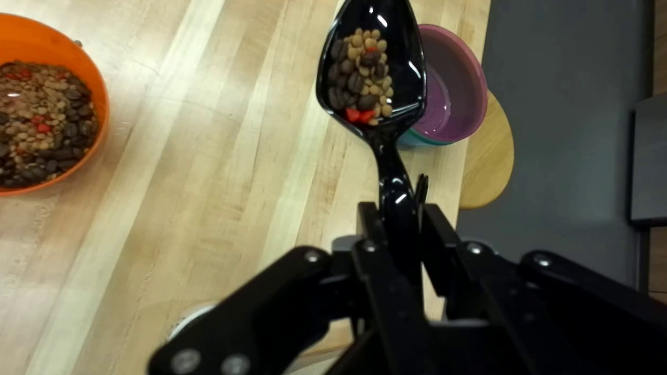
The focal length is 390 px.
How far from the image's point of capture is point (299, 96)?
1.269 ft

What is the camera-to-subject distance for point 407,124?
0.574 ft

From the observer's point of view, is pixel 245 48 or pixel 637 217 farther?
pixel 637 217

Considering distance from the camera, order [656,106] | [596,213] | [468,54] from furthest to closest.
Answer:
[656,106]
[596,213]
[468,54]

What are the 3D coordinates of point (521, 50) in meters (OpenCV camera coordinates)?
(0.979, -0.715, 2.054)

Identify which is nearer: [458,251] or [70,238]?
[458,251]

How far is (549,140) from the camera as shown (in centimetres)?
202.3

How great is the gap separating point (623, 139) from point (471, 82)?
2.474m

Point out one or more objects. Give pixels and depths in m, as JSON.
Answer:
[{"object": "purple-and-teal bowl", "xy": [461, 91], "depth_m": 0.429}, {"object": "orange bowl", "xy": [41, 42], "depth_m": 0.273}, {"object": "black spoon", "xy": [383, 137], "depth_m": 0.172}]

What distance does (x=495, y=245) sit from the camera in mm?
1734

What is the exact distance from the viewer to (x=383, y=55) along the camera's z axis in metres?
0.171

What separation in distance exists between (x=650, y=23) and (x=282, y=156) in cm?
341.0

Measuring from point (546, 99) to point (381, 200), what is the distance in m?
2.260

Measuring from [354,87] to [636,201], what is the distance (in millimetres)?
2692

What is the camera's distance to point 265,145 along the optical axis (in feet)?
1.190

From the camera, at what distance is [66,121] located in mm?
280

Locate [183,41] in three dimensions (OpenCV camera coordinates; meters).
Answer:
(-0.133, -0.130, 0.348)

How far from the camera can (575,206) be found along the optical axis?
2.025 metres
